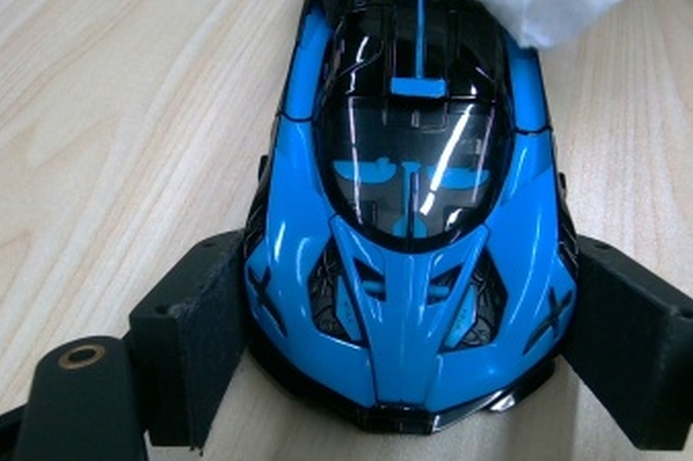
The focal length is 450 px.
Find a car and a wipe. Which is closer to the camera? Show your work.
Car: at (411, 250), depth ≈ 7.8 cm
Wipe: at (544, 11), depth ≈ 10.1 cm
Depths: 7.8 < 10.1
Closer: car
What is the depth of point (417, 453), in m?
0.093
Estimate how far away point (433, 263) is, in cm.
7.7
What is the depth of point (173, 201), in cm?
12.2
